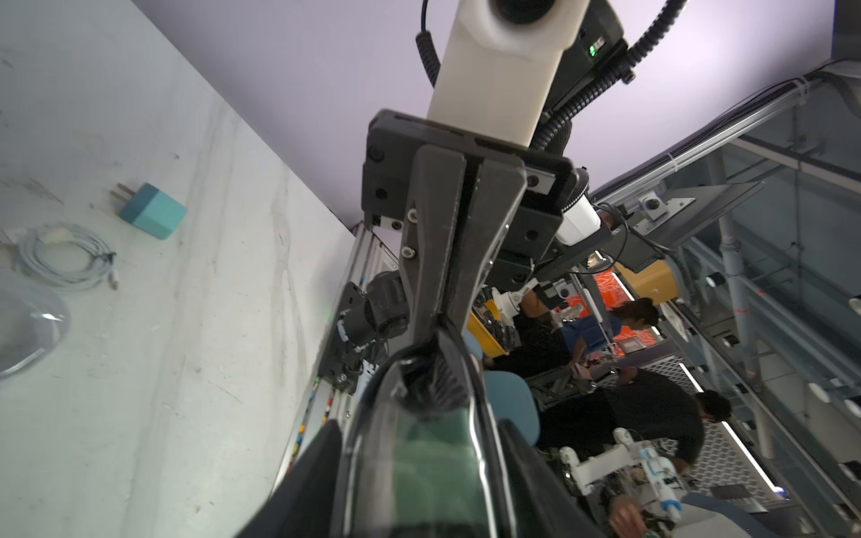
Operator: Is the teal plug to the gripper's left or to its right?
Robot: left
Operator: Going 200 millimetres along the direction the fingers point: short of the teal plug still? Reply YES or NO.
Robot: YES
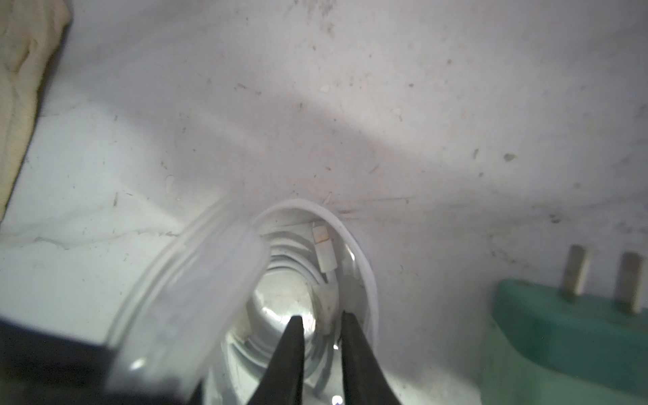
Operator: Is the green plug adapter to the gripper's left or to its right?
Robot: right
